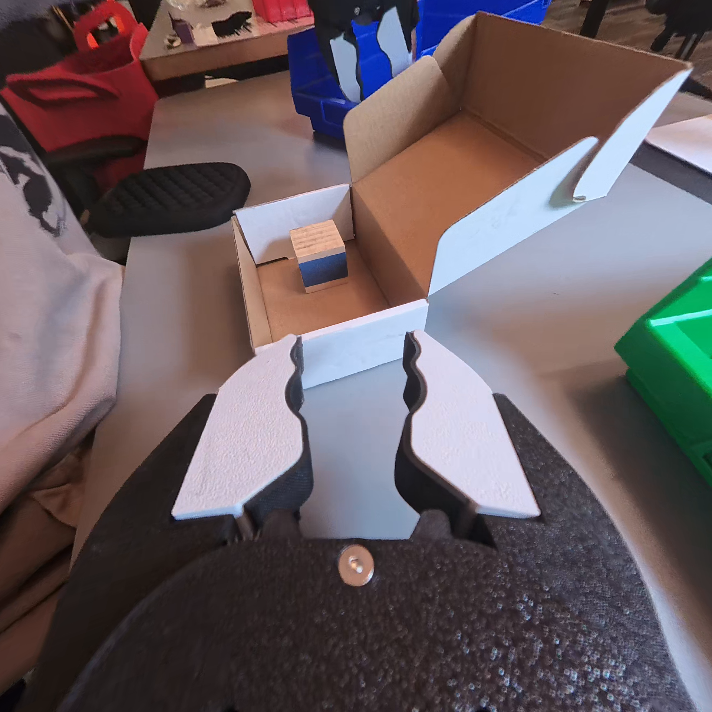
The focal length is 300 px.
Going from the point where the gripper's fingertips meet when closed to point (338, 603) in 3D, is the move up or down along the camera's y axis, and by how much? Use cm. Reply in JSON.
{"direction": "down", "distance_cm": 4.6}

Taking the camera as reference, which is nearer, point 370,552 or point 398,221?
point 370,552

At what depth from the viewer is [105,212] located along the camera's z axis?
0.34m

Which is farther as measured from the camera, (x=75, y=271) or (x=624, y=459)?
(x=75, y=271)

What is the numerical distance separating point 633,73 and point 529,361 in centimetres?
14.9

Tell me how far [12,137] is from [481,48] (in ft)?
1.16

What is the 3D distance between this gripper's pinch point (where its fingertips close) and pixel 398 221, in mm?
117

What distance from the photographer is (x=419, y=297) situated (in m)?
0.19

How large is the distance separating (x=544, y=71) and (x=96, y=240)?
0.53 meters

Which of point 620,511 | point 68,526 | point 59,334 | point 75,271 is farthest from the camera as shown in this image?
point 75,271

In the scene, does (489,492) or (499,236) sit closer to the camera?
(489,492)

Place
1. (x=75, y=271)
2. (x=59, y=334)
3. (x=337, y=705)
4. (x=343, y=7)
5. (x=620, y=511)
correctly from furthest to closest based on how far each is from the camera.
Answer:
(x=343, y=7)
(x=75, y=271)
(x=59, y=334)
(x=620, y=511)
(x=337, y=705)

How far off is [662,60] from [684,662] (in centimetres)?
24.7

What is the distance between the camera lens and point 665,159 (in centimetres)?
33.1

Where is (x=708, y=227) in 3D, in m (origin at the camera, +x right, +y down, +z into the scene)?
(0.315, -0.115, 0.266)

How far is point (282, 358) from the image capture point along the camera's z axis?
4.28 inches

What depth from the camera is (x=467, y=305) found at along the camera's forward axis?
0.24m

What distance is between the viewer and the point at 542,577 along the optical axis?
0.169 feet

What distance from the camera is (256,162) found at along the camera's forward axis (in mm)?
419

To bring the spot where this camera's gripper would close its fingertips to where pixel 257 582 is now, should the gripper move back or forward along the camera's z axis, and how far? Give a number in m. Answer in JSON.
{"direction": "back", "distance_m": 0.097}

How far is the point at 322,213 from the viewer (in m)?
0.27

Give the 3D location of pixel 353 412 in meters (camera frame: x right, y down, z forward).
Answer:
(-0.002, 0.038, 0.199)

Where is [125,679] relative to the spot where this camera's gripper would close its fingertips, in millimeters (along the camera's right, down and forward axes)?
(-29, 50, -106)

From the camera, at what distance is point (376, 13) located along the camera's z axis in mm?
311

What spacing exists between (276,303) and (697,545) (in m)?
0.29

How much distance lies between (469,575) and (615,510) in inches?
6.47

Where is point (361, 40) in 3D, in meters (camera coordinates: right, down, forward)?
(0.008, -0.465, 0.441)
